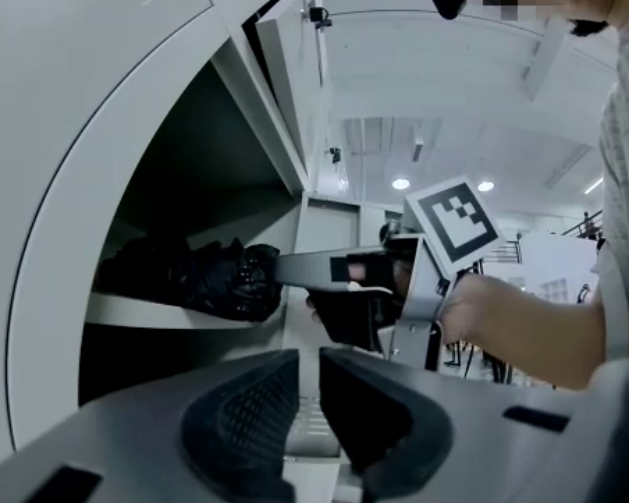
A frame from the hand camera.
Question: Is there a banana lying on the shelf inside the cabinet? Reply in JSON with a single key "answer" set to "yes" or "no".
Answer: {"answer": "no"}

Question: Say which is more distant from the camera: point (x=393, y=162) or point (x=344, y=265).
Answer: point (x=393, y=162)

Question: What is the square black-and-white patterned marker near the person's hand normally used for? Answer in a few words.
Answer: Tracking position with a camera

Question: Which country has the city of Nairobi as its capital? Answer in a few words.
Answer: Kenya

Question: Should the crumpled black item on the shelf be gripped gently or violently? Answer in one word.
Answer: Gently

